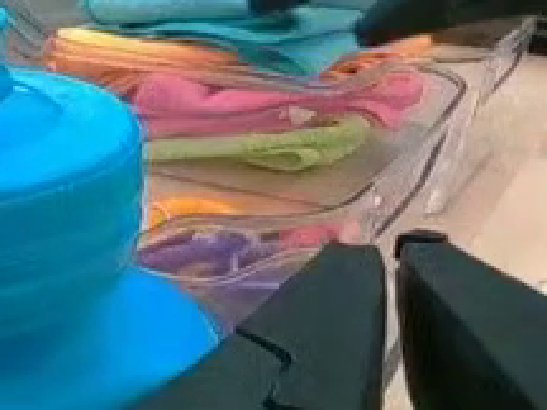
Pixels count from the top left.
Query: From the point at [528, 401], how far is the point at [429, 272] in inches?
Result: 1.2 in
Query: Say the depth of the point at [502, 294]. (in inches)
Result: 3.2 in
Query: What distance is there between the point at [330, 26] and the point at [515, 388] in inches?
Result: 11.5 in
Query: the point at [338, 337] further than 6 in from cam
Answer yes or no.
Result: no
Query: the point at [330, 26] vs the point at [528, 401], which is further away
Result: the point at [330, 26]
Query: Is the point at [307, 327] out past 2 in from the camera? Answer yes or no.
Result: yes
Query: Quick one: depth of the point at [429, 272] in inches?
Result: 3.5 in
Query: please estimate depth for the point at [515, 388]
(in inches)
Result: 2.5 in
